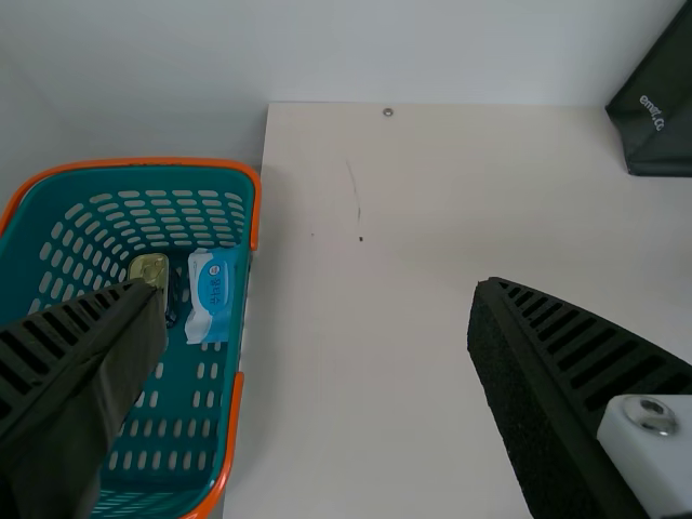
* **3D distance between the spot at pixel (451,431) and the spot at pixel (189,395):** 34.5 centimetres
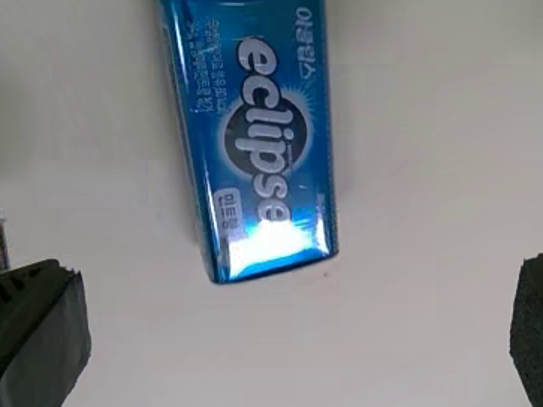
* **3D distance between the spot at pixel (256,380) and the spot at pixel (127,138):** 9.8 centimetres
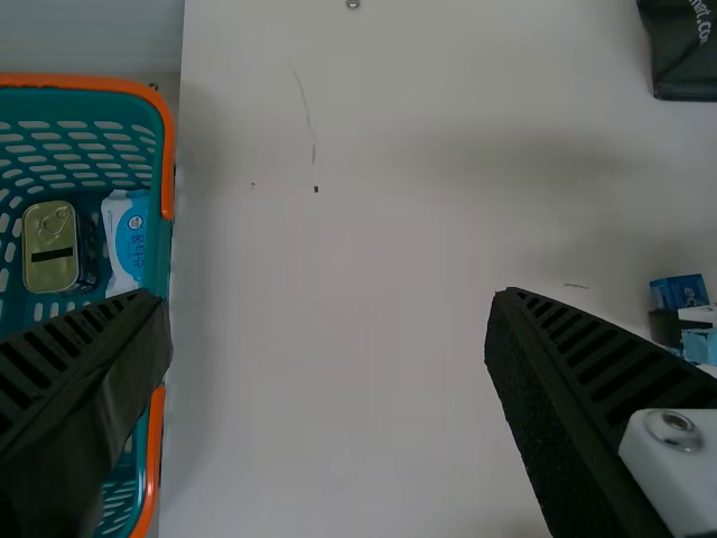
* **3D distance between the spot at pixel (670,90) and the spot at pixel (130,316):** 54.9 centimetres
